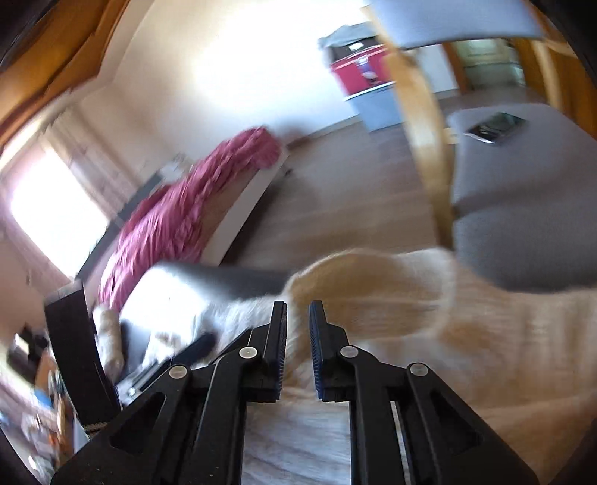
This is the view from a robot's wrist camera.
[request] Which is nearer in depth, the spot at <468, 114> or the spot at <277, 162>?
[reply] spot at <468, 114>
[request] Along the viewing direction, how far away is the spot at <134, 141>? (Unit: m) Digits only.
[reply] 2.38
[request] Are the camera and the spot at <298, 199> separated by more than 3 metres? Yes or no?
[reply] no
